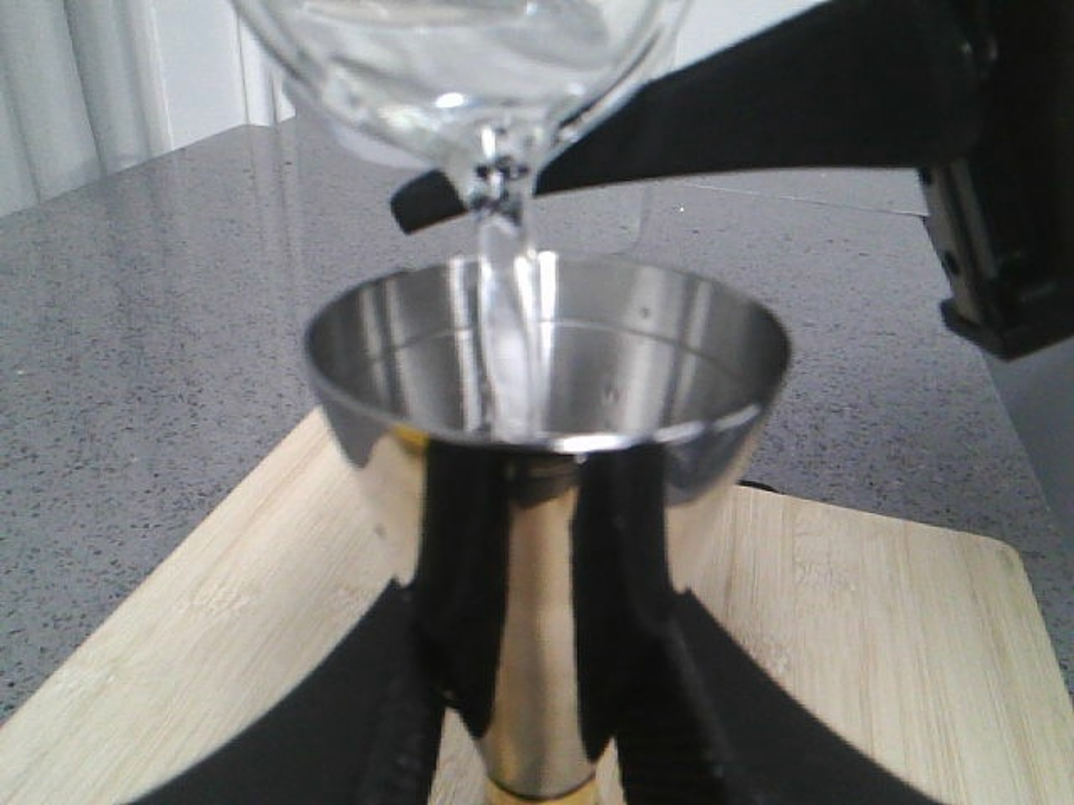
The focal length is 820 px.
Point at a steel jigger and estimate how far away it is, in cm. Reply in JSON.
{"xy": [546, 549], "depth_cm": 7.0}
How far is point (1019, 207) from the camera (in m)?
0.11
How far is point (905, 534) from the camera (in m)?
0.31
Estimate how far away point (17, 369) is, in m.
0.40
